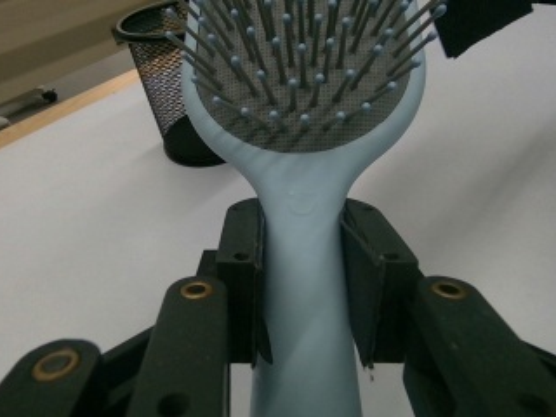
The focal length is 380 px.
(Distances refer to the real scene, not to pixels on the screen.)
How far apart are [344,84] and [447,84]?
11.44 inches

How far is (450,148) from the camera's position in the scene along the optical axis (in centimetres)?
26.9

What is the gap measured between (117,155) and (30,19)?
117.1cm

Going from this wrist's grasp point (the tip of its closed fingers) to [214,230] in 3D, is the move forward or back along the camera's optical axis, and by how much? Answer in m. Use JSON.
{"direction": "forward", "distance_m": 0.124}

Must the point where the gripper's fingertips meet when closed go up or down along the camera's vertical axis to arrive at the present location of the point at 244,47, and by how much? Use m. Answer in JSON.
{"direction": "up", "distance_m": 0.045}

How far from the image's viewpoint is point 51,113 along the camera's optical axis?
0.424m

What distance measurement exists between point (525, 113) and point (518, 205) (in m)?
0.105

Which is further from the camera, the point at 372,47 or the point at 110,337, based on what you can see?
the point at 110,337

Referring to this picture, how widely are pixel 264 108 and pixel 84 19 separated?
4.814 ft

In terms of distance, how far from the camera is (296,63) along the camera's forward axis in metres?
0.087

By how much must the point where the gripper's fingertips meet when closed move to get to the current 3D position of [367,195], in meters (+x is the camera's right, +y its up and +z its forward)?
(0.052, 0.016, 0.130)

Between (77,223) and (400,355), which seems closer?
(400,355)

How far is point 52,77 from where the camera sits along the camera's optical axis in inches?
49.74

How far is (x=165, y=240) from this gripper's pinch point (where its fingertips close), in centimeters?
14.4

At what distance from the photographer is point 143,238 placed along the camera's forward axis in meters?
0.240

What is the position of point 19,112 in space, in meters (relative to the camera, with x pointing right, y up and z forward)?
(-1.240, 0.463, 1.745)

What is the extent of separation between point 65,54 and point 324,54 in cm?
146.7

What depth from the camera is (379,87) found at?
0.090 meters

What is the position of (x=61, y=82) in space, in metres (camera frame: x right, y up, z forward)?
(-1.123, 0.653, 1.896)

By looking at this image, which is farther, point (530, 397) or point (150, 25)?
point (150, 25)

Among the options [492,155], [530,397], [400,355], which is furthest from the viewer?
[492,155]

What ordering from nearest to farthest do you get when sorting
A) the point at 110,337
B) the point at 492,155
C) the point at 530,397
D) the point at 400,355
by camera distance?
the point at 530,397, the point at 400,355, the point at 110,337, the point at 492,155

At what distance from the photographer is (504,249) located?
201 millimetres

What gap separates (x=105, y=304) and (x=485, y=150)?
26.2 cm

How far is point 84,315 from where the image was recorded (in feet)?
0.660

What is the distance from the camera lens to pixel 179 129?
27.5cm

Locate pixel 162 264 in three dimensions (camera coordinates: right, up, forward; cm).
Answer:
(-6.9, -3.4, 22.1)
